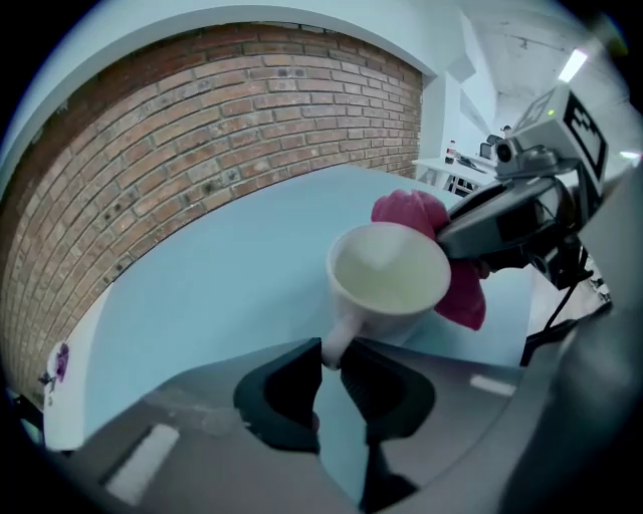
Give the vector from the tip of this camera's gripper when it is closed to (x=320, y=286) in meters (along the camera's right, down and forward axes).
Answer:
(-0.013, -0.020, 0.088)

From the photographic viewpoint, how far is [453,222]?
0.100 metres

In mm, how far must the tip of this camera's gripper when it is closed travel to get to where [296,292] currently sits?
98

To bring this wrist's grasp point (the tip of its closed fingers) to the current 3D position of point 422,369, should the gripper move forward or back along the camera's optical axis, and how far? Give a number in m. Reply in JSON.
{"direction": "back", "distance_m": 0.057}

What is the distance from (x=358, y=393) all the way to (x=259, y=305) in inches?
6.07

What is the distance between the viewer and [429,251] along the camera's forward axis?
0.101 m

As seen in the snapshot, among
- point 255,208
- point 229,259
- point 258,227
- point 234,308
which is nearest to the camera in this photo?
point 234,308

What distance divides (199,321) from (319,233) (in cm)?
24.8

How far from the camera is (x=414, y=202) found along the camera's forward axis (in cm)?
10.7

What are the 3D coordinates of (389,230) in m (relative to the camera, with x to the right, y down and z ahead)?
(0.050, -0.024, 0.112)

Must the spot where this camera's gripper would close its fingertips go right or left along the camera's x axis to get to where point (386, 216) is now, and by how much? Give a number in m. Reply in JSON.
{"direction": "right", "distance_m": 0.044}

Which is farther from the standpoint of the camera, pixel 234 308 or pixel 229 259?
pixel 229 259

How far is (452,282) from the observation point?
0.333 feet

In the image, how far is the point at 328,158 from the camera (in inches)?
24.98

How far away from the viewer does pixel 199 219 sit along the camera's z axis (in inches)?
17.85

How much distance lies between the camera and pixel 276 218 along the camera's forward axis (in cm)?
34.9

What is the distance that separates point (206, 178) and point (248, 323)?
21.23 inches

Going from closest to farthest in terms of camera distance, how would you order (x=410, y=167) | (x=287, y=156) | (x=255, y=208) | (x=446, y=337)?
(x=446, y=337) → (x=255, y=208) → (x=287, y=156) → (x=410, y=167)

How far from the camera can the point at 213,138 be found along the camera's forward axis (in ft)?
1.148

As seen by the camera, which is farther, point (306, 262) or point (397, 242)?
point (306, 262)

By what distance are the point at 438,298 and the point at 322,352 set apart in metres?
0.086

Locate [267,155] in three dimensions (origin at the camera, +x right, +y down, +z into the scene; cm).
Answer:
(-21.7, -40.6, 48.9)

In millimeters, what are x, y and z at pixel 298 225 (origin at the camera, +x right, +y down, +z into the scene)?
(-54, -76, 313)

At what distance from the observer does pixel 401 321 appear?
0.072 m

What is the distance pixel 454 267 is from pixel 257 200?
532mm

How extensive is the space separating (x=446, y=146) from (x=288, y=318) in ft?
4.921

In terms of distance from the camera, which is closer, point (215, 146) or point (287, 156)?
point (215, 146)
